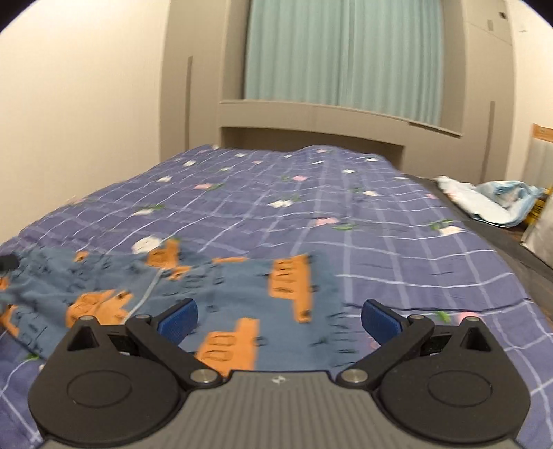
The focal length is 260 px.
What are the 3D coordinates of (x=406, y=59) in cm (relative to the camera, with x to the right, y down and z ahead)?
(110.7, -158.1, 161.1)

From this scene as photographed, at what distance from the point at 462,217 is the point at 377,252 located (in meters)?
0.556

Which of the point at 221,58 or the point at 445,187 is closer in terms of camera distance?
the point at 445,187

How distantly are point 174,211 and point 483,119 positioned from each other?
2158 mm

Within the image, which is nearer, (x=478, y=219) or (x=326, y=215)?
(x=326, y=215)

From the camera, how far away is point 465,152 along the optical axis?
4.858ft

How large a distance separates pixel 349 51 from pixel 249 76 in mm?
907

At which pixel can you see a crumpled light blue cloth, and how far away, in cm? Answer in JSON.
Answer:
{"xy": [491, 204], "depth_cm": 73.8}

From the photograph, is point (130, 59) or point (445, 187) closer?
point (445, 187)

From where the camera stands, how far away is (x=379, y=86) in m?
1.780

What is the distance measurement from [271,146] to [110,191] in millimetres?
1485

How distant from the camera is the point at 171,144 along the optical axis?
1.824 meters

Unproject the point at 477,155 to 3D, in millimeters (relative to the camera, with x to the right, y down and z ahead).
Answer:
(1531, -654, 1463)

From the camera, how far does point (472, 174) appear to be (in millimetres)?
1528

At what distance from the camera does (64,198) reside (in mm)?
1029

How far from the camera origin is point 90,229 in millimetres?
370

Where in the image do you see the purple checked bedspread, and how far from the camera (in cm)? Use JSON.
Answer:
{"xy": [346, 193], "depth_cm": 58.1}

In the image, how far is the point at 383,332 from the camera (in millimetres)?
102

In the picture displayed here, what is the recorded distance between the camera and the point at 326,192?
1.883 ft
